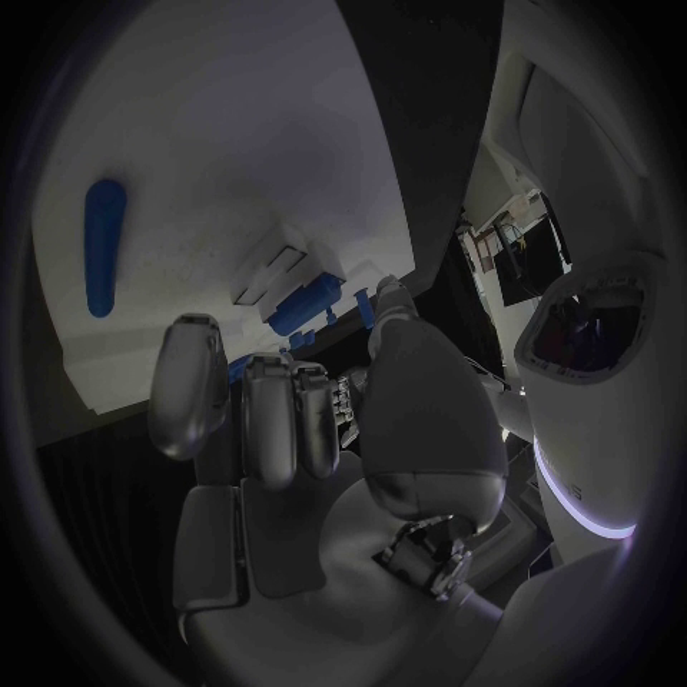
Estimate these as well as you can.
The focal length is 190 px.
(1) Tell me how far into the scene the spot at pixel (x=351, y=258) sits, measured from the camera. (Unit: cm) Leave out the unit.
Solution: 17.8
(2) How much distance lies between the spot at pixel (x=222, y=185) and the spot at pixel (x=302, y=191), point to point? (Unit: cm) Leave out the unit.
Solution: 4.0
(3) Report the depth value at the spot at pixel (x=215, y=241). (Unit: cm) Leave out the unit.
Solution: 8.3
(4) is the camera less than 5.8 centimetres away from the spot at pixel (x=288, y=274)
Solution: nope
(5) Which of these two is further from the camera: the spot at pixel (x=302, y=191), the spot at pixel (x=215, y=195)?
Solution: spot at pixel (x=302, y=191)
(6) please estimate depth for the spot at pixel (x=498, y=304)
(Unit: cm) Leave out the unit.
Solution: 241.1
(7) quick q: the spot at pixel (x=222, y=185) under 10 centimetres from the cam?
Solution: yep
